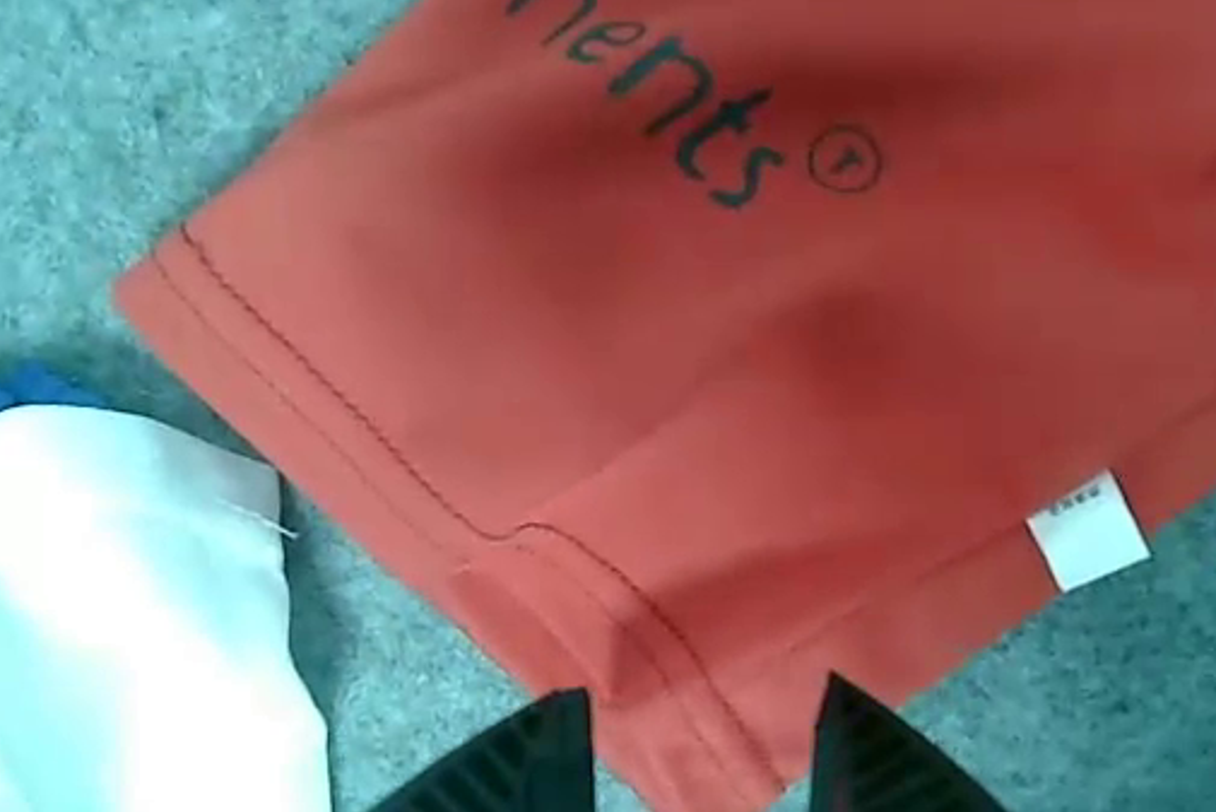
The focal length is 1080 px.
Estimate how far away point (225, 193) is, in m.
0.175
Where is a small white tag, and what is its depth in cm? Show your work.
Location: (1084, 533)
Endpoints: (1044, 556), (1130, 513)
Size in the image = sqrt((1130 - 1044)^2 + (556 - 513)^2) = 96 px
Actual size ≈ 1.6 cm
Depth = focal length * actual size / size in the image = 1080 * 1.6 / 96 = 18.0 cm
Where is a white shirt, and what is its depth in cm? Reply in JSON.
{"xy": [78, 726], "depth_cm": 19.1}
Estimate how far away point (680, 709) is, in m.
0.197
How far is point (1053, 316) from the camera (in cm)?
17.6
